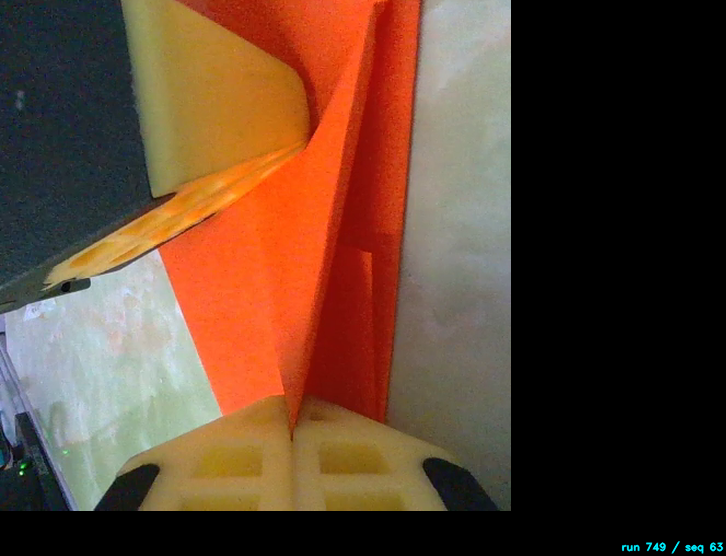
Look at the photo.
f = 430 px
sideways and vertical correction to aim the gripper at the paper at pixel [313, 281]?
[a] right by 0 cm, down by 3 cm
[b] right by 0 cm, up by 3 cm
[b]
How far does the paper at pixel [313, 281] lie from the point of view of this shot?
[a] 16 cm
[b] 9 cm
[b]
